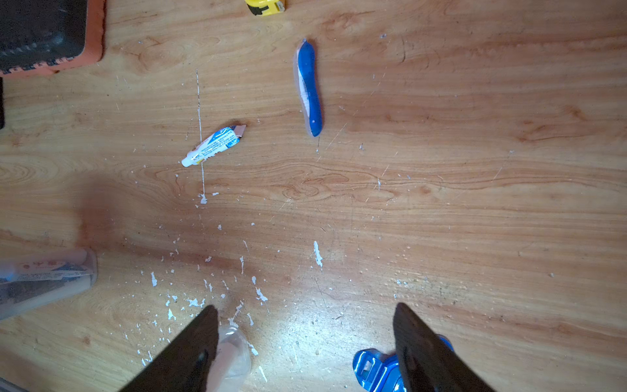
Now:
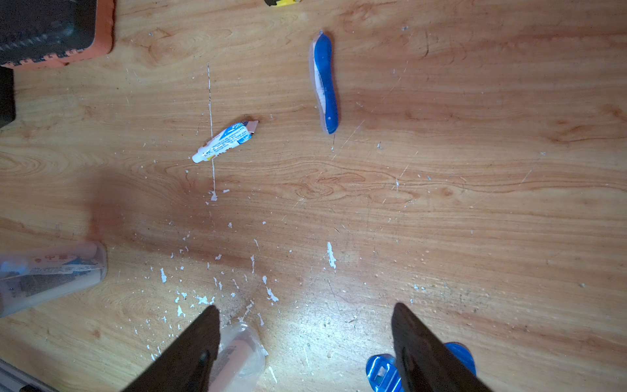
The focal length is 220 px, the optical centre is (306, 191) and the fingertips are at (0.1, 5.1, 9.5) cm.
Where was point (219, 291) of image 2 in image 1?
[209, 293]
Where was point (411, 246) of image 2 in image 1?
[393, 242]
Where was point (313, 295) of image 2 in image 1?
[301, 294]
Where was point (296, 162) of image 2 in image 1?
[283, 164]
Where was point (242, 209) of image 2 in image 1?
[231, 211]
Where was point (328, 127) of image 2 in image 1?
[313, 130]
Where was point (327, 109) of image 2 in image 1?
[311, 113]
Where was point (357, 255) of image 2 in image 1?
[342, 253]
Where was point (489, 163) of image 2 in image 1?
[463, 161]
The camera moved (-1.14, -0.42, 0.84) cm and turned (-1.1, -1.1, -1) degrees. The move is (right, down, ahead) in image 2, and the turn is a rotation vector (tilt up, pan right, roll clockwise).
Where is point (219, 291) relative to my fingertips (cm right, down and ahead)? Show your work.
Match in image 1: (209, 293)
Lens distortion: small
Corrected for the turn = (209, 293) rotated by (1.1, 1.1, 1) degrees = (213, 285)
Disparity in x = 213 − 219 = -6 px, too small to triangulate
Depth ≈ 29.5 cm
Right of the camera ≈ -11.7 cm
Down from the camera ≈ 12.6 cm
From the fingertips = (right, down, depth) − fingertips = (-11.7, 12.6, 29.5) − (0.1, 5.1, 9.5) = (-11.8, 7.5, 20.0) cm
Would the fingertips close on that exact spot? no
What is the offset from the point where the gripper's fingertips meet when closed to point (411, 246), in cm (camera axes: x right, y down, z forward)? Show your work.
Match in image 1: (393, 242)
Lens distortion: small
Corrected for the turn = (393, 242) rotated by (1.1, 1.1, 1) degrees = (397, 239)
Disparity in x = 397 − 411 = -14 px
Pixels from centre = 397 − 306 = 91 px
Depth = (focal length × move right − pixels from centre × move ahead) / disparity = (220 × (-1.14) − 91 × 0.84) / (-14) = (-250.8 − 76.44) / (-14) = -327.24 / (-14) = 23.4 cm
Right of the camera ≈ 11.2 cm
Down from the camera ≈ 5.5 cm
From the fingertips = (right, down, depth) − fingertips = (11.2, 5.5, 23.4) − (0.1, 5.1, 9.5) = (11.1, 0.4, 13.9) cm
Would the fingertips close on that exact spot? no
